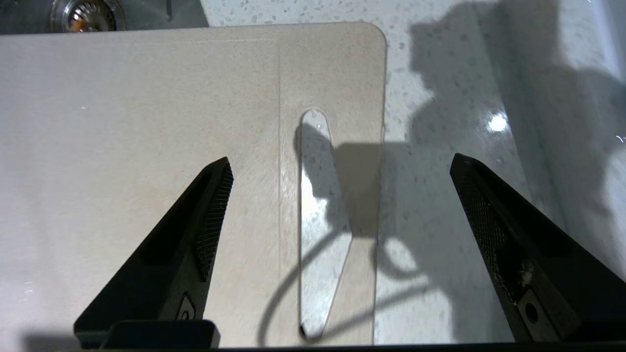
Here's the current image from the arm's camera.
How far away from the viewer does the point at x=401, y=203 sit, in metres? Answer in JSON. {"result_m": 0.189}
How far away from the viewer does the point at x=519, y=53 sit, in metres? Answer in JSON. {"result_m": 0.164}
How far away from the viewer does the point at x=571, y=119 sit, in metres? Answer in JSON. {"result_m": 0.140}
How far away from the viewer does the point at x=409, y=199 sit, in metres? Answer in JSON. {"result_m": 0.188}
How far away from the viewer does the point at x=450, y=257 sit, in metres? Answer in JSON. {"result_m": 0.189}
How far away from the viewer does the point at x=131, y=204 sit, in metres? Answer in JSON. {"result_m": 0.218}
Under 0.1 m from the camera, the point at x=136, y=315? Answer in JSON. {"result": true}
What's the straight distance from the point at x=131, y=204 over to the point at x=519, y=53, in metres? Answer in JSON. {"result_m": 0.259}
